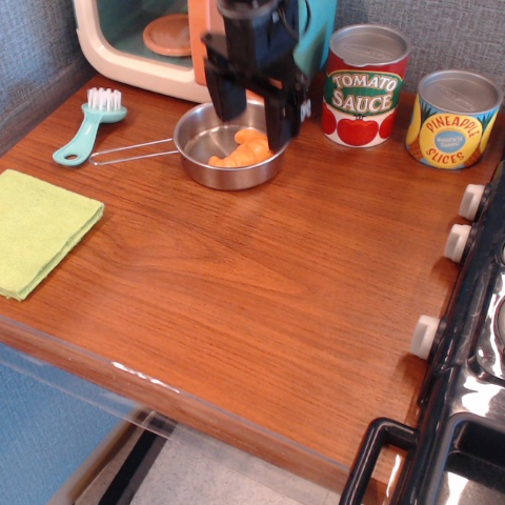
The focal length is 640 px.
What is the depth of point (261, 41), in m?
0.431
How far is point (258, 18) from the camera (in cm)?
41.1
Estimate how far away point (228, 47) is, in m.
0.449
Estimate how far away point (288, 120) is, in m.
0.458
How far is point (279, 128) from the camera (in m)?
0.459
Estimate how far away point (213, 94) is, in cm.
49.7
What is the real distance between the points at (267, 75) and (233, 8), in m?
0.050
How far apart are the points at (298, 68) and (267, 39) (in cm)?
2.9
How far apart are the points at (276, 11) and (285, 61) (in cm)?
3.6
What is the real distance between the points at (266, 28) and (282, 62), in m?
0.028
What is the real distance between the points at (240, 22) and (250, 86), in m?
0.064
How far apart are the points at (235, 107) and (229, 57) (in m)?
0.062
